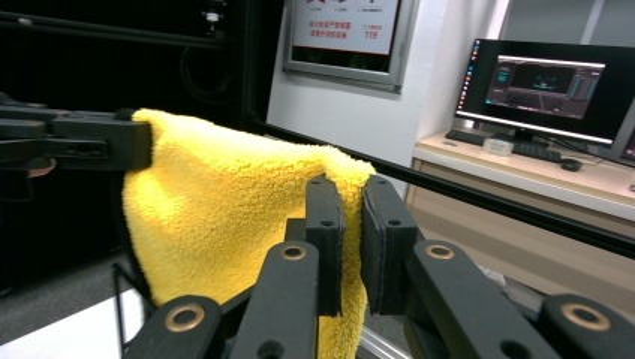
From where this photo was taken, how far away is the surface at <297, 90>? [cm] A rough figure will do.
158cm

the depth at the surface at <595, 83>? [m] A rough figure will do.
1.23m

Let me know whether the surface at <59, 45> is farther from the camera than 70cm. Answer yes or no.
yes

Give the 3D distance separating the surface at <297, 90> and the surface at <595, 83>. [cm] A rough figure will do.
121cm

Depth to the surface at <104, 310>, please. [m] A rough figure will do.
0.50m

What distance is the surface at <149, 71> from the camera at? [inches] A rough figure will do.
49in

